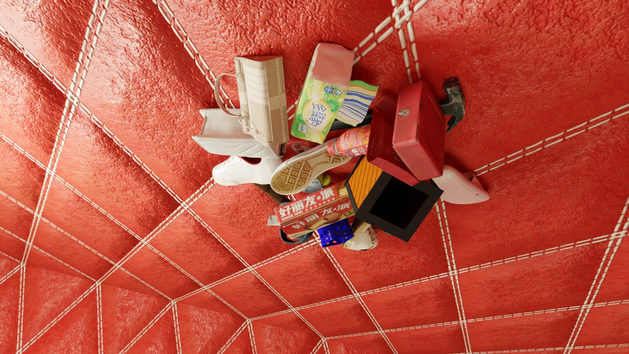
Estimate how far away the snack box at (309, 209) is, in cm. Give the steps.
Edge pixels: (279, 225), (349, 197)
Real span across the view ≈ 20.8 cm
Span in pixels = √((349 - 279)² + (225 - 197)²) = 75 px
Focal length ≈ 450 px
Distance from the camera = focal length × real span / span in pixels = 450 × 20.8 / 75 = 124.8 cm
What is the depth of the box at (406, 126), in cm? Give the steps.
Edge pixels: (412, 83), (412, 185)
Real span across the view ≈ 19.6 cm
Span in pixels = 185 - 83 = 102 px
Distance from the camera = focal length × real span / span in pixels = 450 × 19.6 / 102 = 86.5 cm
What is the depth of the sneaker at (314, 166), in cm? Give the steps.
Edge pixels: (270, 182), (336, 139)
Real span across the view ≈ 19.7 cm
Span in pixels = √((336 - 270)² + (182 - 139)²) = 79 px
Distance from the camera = focal length × real span / span in pixels = 450 × 19.7 / 79 = 112.2 cm
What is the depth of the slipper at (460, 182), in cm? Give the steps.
Edge pixels: (432, 179), (489, 196)
Real span across the view ≈ 14.9 cm
Span in pixels = √((489 - 432)² + (196 - 179)²) = 59 px
Distance from the camera = focal length × real span / span in pixels = 450 × 14.9 / 59 = 113.6 cm
